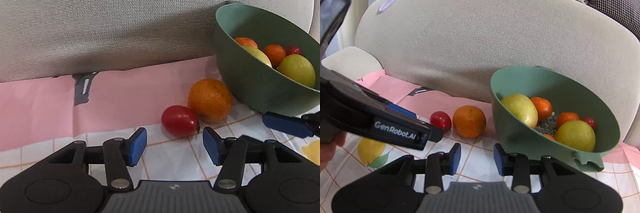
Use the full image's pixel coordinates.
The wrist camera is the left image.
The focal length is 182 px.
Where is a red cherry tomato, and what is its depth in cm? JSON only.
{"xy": [180, 120], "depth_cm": 16.2}
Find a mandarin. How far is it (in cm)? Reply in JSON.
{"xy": [210, 100], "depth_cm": 17.1}
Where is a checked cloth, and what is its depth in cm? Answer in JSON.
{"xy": [173, 159], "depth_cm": 15.5}
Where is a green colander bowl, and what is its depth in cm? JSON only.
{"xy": [258, 91], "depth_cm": 17.2}
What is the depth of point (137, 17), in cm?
22.7
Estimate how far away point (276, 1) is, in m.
0.289
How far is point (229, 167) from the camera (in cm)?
7.1
